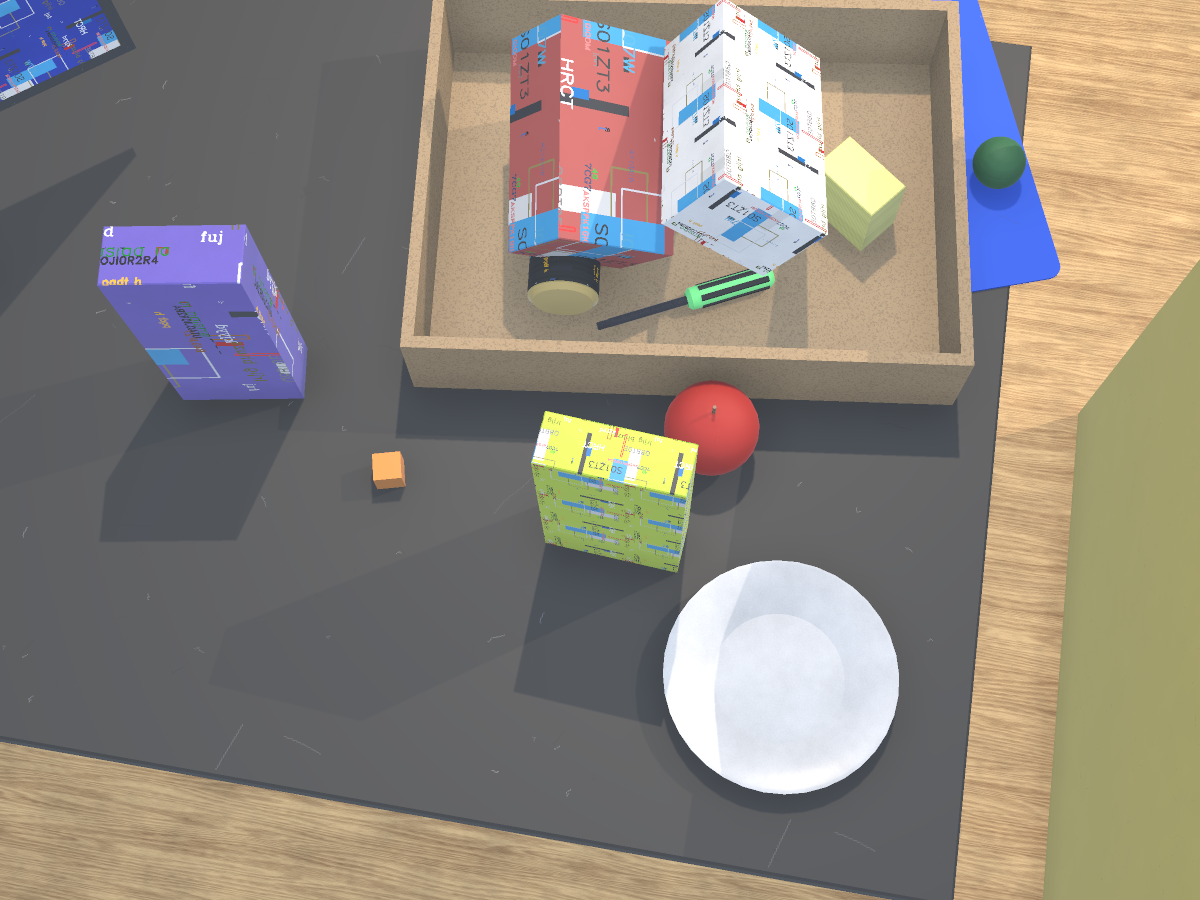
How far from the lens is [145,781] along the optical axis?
1.784 meters

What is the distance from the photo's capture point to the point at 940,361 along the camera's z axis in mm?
1048

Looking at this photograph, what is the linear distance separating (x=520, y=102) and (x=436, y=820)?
0.969 meters

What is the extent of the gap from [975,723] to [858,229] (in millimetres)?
856

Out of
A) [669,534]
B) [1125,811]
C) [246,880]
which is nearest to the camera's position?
[669,534]

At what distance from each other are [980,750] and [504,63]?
1.017m

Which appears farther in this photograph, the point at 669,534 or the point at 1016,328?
the point at 1016,328

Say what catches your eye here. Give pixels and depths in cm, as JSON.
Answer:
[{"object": "plate", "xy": [781, 677], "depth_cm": 104.9}, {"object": "cube", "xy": [388, 470], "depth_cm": 108.8}]

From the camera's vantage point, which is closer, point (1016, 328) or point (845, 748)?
point (845, 748)

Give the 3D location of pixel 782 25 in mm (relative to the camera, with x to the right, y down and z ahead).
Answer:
(141, -329, 1171)

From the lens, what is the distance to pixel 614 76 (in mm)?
1074

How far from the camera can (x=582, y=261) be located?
3.622 ft

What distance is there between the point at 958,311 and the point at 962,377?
0.047 m

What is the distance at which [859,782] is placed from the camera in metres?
1.028

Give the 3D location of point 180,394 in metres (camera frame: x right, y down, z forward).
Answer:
(-0.311, -0.041, 1.120)

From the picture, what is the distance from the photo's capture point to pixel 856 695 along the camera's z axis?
40.94 inches

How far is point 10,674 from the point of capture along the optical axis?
1063 mm

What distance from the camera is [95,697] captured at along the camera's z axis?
1057mm
